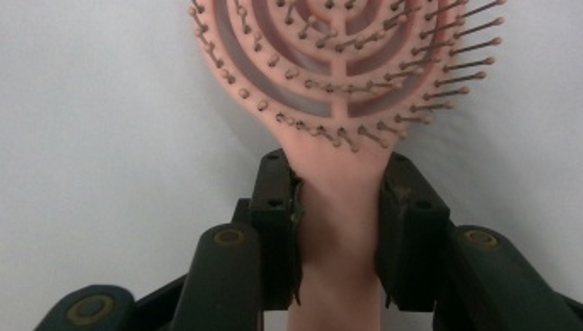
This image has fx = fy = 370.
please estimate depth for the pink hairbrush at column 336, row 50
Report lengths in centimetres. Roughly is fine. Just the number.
8
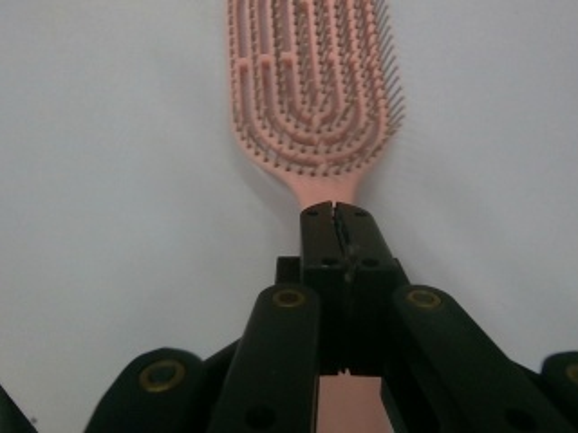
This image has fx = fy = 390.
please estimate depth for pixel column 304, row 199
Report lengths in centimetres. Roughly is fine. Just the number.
15
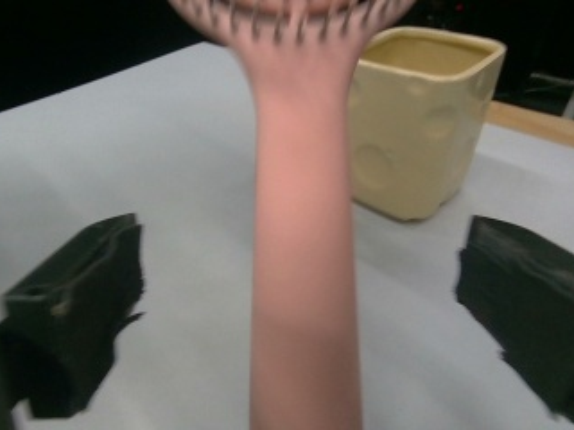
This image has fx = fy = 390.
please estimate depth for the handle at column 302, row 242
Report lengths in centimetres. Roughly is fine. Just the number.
10
